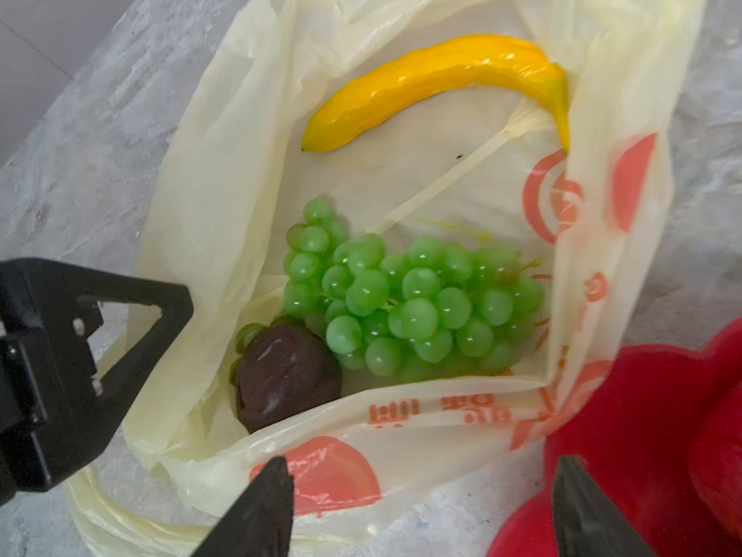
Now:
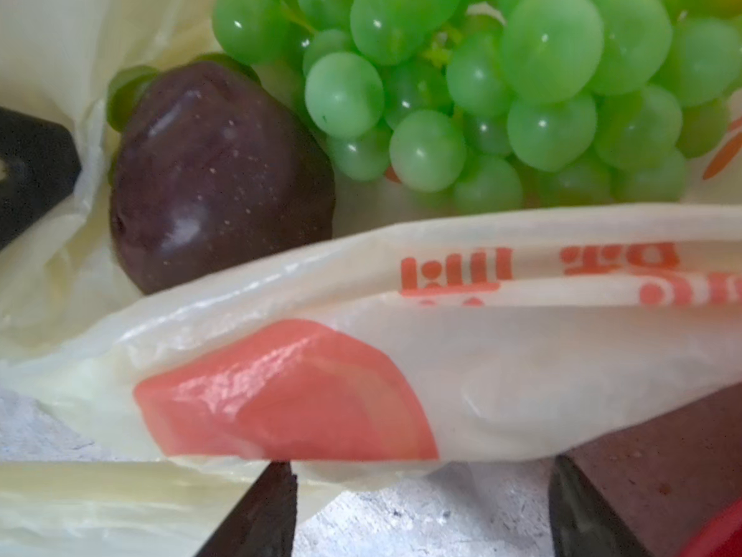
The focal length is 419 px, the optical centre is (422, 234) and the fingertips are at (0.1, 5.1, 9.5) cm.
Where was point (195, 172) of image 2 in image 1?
[278, 378]
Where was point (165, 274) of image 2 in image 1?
[263, 424]
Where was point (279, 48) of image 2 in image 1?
[315, 306]
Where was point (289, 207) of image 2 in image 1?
[319, 387]
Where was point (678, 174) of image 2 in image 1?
[505, 354]
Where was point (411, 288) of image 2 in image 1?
[373, 420]
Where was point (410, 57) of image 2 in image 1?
[375, 310]
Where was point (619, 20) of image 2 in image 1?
[449, 303]
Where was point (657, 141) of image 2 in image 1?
[482, 344]
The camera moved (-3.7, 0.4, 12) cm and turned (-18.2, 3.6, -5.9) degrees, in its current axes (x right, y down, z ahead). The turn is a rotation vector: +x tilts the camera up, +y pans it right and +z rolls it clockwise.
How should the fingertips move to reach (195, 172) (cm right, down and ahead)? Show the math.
In image 1: (278, 378)
Lens distortion: small, but non-square pixels can throw off triangulation
Estimated depth ~ 9.3 cm
Right of the camera = (x - centre x) * depth / focal length = (195 - 422) * 9.3 / 419 = -5.0 cm
Down from the camera = (y - centre y) * depth / focal length = (172 - 234) * 9.3 / 419 = -1.4 cm
From the fingertips = (right, down, depth) - fingertips = (-5.0, -1.4, 9.3) - (0.1, 5.1, 9.5) = (-5.1, -6.5, -0.2) cm
Between the fingers? no
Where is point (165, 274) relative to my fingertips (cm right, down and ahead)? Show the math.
In image 1: (263, 424)
Lens distortion: small
Without the rotation = (263, 424) rotated by (18.2, -3.6, 5.9) degrees = (235, 265)
Shift in x = 235 - 165 = 70 px
Pixels from centre = 235 - 422 = -187 px
Depth = (focal length * move right - pixels from centre * move ahead) / shift = (419 * (-3.7) - (-187) * 12) / 70 = (-1550.3 - (-2244)) / 70 = 693.7 / 70 = 9.9 cm
Right of the camera = (x - centre x) * depth / focal length = (165 - 422) * 9.9 / 419 = -6.1 cm
Down from the camera = (y - centre y) * depth / focal length = (274 - 234) * 9.9 / 419 = 0.9 cm
From the fingertips = (right, down, depth) - fingertips = (-6.1, 0.9, 9.9) - (0.1, 5.1, 9.5) = (-6.2, -4.2, 0.4) cm
Between the fingers? no
